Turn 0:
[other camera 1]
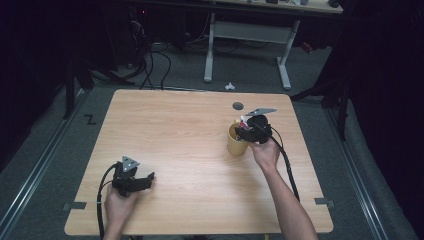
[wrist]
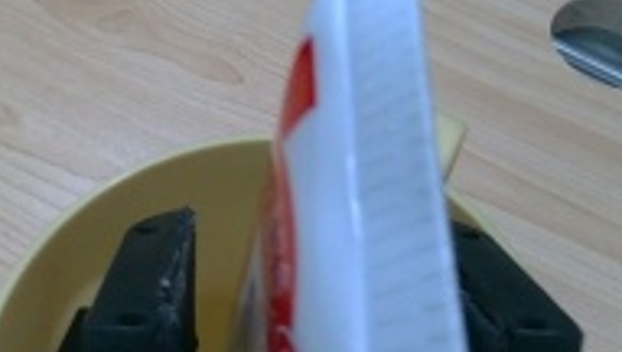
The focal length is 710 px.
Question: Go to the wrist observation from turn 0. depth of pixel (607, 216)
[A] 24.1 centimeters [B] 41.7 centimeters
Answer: [A] 24.1 centimeters

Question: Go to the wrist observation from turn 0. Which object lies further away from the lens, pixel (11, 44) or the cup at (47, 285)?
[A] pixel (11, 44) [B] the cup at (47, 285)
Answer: [A] pixel (11, 44)

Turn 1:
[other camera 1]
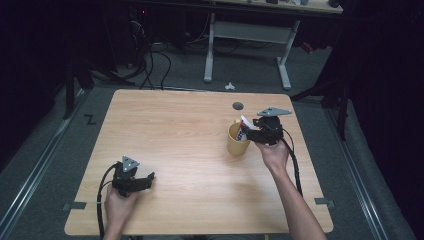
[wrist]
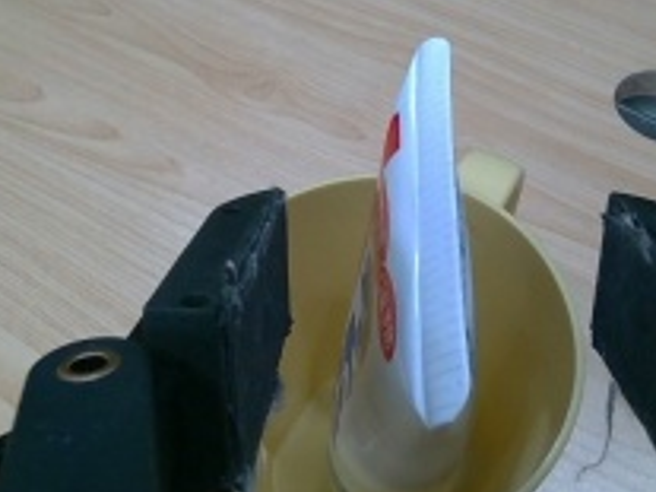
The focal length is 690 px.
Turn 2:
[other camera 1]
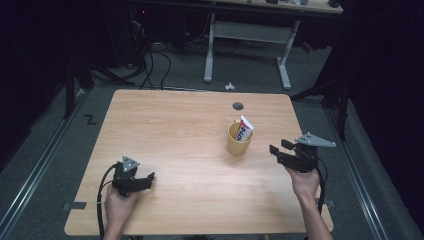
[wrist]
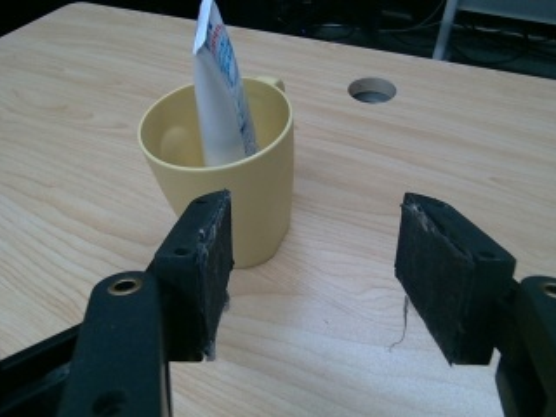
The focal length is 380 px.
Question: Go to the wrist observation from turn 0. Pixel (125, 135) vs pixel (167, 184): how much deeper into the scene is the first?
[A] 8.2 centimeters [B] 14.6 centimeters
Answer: [B] 14.6 centimeters

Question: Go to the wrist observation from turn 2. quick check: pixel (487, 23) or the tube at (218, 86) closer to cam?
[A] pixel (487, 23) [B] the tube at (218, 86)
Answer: [B] the tube at (218, 86)

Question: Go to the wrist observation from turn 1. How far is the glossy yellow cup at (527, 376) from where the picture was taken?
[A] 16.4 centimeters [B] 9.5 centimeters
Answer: [A] 16.4 centimeters

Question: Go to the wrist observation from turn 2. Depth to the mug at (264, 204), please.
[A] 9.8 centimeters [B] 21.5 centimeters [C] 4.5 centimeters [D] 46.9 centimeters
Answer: [B] 21.5 centimeters

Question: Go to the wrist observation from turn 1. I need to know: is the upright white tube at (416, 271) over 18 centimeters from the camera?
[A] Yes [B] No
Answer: [B] No

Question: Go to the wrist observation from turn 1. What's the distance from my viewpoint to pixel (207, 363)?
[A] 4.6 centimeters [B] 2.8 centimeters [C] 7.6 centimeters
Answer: [C] 7.6 centimeters

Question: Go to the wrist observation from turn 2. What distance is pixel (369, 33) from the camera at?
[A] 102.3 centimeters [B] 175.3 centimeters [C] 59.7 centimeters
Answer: [B] 175.3 centimeters

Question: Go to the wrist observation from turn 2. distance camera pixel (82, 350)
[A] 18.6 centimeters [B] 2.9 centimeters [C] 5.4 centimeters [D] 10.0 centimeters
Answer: [C] 5.4 centimeters

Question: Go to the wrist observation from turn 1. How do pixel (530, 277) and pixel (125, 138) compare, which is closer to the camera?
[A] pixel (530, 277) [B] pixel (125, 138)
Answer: [A] pixel (530, 277)

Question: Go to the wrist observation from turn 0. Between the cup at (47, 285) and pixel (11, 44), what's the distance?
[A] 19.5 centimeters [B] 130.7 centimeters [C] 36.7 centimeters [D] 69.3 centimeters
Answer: [A] 19.5 centimeters

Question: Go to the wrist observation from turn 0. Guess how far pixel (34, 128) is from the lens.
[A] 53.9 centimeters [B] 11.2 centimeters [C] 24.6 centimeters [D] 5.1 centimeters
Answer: [C] 24.6 centimeters

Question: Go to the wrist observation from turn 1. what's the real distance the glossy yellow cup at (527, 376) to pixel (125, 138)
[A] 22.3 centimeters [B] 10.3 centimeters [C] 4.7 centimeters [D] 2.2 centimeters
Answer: [A] 22.3 centimeters

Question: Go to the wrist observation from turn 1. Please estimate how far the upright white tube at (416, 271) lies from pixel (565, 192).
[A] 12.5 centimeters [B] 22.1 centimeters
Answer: [B] 22.1 centimeters

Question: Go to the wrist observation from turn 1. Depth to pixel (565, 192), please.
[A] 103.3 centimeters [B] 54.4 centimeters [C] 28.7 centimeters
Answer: [C] 28.7 centimeters

